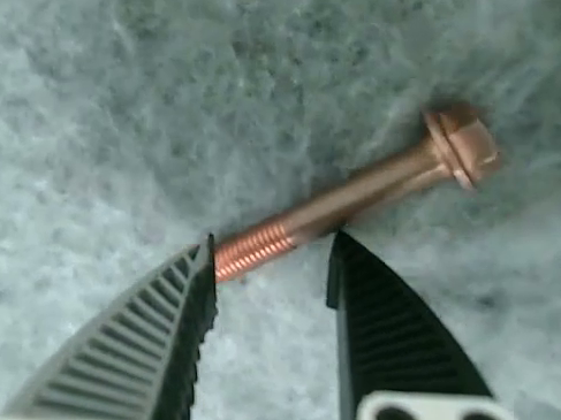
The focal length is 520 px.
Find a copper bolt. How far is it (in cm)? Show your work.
Pixel: (366, 186)
Endpoints: (249, 226), (490, 134)
Apparent size = √((490 − 249)² + (226 − 134)²) = 258 px
True size ≈ 6.7 cm
Distance from the camera = focal length × true size / apparent size = 520 × 6.7 / 258 = 13.5 cm
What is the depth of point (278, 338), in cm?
15.3
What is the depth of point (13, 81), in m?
0.147
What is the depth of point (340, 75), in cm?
13.2
